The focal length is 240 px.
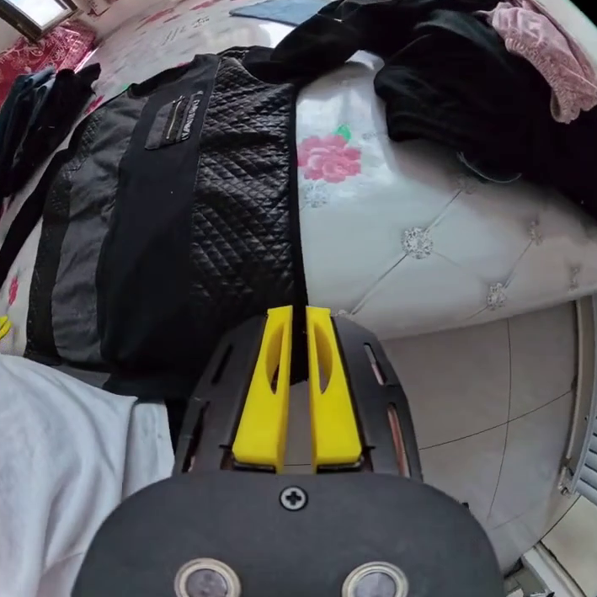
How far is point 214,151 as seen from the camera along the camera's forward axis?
26.8cm

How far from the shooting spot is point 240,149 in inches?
10.31

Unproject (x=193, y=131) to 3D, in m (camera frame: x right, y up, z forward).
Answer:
(-0.149, 0.249, 0.281)

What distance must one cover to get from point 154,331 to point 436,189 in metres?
0.374

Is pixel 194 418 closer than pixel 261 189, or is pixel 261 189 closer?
pixel 194 418

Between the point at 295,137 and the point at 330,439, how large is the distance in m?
0.313

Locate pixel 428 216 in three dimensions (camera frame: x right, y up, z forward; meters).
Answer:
(0.144, 0.091, 0.236)

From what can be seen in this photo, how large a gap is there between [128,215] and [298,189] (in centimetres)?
24.1

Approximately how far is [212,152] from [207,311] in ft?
0.685

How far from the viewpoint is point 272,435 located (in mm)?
61

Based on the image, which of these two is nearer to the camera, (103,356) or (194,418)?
(194,418)

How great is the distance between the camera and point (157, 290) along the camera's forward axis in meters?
0.251

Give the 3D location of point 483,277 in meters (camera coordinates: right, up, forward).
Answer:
(0.208, 0.027, 0.222)

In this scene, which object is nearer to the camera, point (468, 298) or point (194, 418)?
point (194, 418)

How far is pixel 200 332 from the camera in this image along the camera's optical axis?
0.241 meters

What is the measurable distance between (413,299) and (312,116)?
0.269 m

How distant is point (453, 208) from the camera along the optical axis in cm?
23.4

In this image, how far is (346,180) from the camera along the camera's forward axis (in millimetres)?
252

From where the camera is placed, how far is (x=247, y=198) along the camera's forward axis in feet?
0.812

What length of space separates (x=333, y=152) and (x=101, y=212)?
35.5 centimetres

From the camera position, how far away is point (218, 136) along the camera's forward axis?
26.9 centimetres
